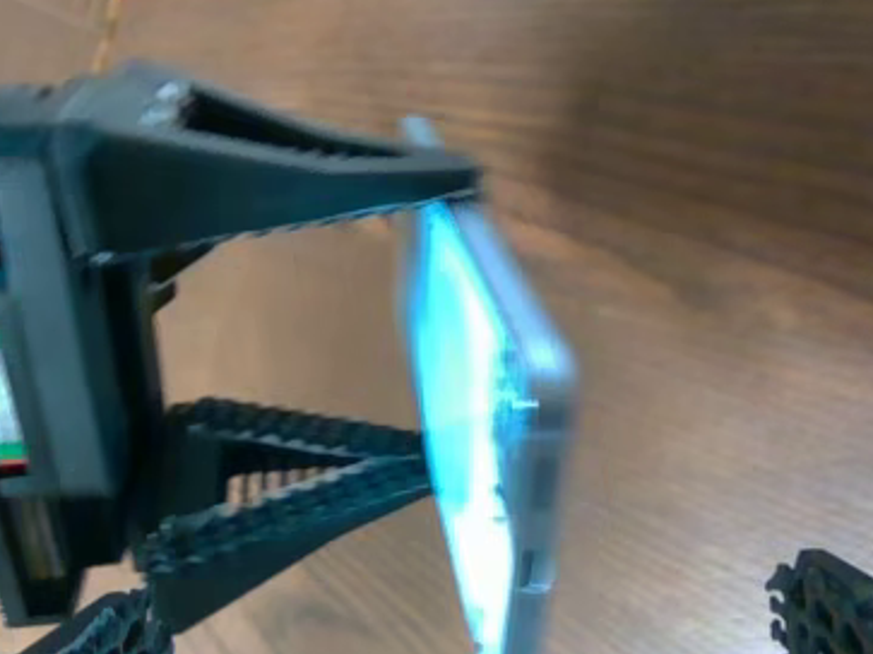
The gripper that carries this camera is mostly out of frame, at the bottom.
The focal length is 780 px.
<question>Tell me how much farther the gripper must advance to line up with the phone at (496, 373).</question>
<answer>The phone at (496, 373) is 3.4 cm ahead.</answer>
